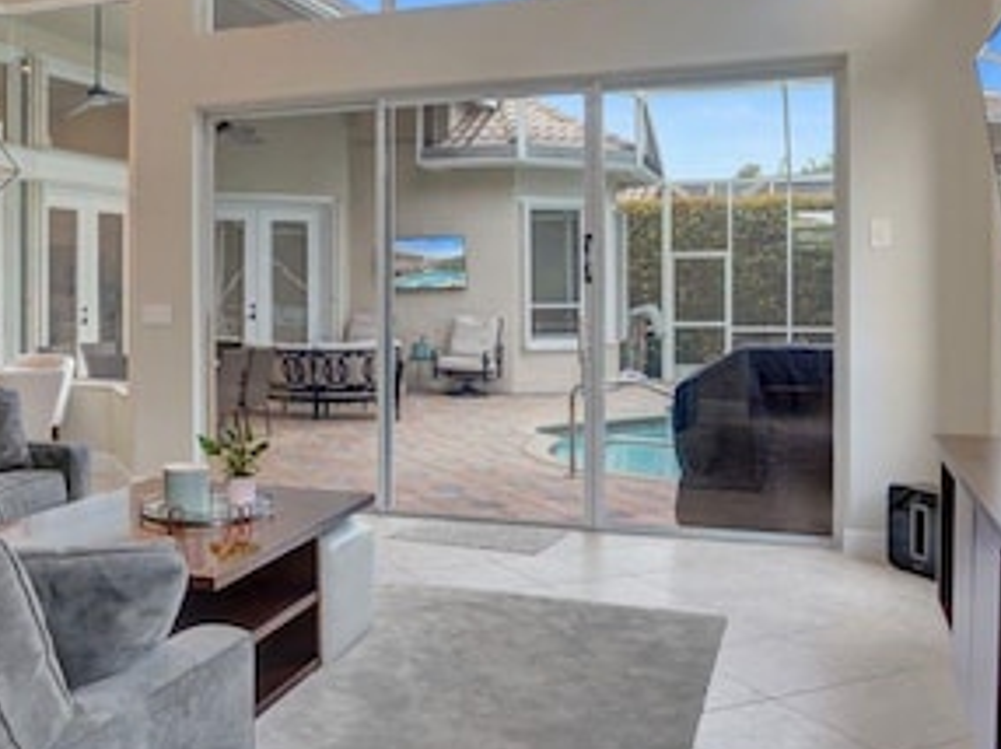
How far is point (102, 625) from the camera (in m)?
1.79
